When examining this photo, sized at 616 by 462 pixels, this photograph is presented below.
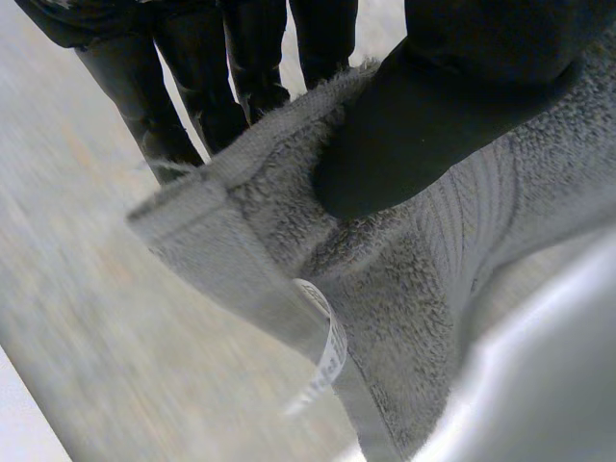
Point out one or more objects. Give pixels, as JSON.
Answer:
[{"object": "white label", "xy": [327, 351]}]

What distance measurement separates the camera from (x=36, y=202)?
0.508 meters

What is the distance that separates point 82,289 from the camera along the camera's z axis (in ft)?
1.612

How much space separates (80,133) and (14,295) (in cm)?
23.4

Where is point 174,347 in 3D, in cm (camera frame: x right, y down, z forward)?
(-17.1, 14.5, 47.9)

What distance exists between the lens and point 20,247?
0.499 m

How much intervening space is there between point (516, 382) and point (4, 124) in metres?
0.762

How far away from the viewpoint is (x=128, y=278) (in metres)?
0.494

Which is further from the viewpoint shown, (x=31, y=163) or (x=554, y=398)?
(x=31, y=163)

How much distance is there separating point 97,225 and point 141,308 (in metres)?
0.128

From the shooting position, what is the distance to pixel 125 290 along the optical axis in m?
0.491

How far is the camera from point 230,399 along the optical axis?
0.470 m

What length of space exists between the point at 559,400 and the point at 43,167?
2.341 ft

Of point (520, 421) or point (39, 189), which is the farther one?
point (39, 189)

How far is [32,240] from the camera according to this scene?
501 millimetres

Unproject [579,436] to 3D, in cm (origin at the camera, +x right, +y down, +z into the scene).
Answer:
(27.4, 20.5, 37.9)

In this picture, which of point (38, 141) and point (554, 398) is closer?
point (554, 398)

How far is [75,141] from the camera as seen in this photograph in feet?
1.710
